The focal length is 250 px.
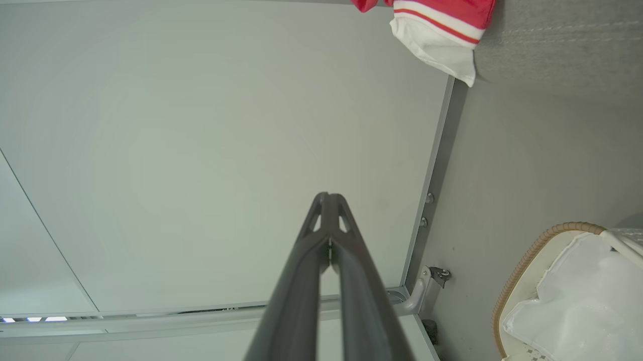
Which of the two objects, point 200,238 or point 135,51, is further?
point 200,238

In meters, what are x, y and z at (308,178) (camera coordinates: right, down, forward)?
(-0.044, -0.065, 0.750)

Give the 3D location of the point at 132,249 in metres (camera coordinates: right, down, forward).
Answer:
(-0.609, 0.161, 0.764)

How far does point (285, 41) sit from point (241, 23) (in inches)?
4.15

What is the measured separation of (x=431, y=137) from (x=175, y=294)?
1.027 meters

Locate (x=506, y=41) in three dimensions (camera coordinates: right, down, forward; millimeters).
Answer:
(146, -125, 187)

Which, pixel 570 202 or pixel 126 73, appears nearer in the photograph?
pixel 570 202

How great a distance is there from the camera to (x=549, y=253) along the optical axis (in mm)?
344

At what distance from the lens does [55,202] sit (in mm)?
647

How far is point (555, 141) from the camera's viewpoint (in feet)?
1.560

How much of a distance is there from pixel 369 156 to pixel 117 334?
3.375ft

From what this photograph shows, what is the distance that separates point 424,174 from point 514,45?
0.614 metres

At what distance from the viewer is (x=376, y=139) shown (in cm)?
70.9

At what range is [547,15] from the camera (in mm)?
145

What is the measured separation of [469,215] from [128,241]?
3.467ft

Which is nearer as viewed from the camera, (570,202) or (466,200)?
(570,202)

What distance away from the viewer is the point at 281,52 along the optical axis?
1.932ft

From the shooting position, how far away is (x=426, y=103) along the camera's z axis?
2.192 feet

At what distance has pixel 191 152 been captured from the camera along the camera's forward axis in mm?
670

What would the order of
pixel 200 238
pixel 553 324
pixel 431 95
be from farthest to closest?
pixel 200 238 → pixel 431 95 → pixel 553 324

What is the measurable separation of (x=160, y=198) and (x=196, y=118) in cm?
27.0

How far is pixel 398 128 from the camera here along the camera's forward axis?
696 mm

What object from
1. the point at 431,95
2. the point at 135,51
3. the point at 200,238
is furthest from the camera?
the point at 200,238
